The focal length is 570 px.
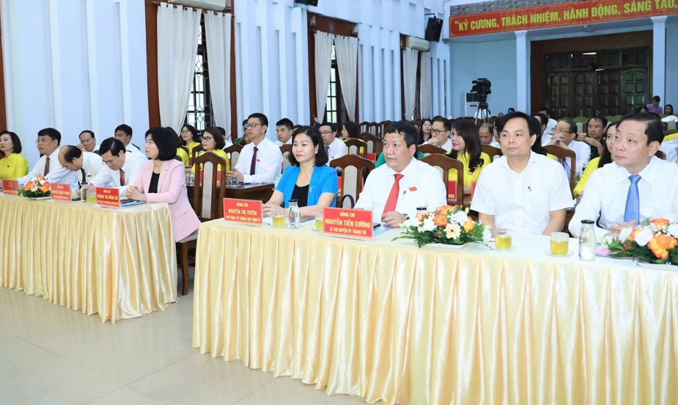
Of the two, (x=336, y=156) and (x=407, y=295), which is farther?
(x=336, y=156)

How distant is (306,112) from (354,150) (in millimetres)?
3561

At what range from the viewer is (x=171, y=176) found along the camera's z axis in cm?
352

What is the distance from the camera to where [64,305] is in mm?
3468

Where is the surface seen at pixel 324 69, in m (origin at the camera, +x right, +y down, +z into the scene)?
(-0.25, -2.31, 9.91)

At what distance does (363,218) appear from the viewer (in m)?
2.18

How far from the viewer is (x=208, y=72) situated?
8076mm

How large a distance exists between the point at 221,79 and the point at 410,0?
19.7 ft

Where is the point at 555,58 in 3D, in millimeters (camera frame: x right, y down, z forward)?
(5505, -3655, 14517)

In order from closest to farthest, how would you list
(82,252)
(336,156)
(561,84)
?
(82,252)
(336,156)
(561,84)

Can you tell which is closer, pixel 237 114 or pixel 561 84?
pixel 237 114

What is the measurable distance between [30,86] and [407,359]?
5.56 metres

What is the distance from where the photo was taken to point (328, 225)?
7.50 feet

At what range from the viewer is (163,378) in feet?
8.05

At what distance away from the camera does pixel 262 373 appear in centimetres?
244

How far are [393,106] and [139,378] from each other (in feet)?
33.4

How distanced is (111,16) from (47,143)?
2675 millimetres

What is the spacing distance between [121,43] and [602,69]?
11.7 metres

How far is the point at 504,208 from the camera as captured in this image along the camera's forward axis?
266 cm

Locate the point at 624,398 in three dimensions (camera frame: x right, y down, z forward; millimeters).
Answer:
(825, 565, 1656)

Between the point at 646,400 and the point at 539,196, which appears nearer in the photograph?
the point at 646,400

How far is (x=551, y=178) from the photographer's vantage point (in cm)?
259

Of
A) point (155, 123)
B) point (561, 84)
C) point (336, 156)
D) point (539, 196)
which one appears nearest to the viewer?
point (539, 196)
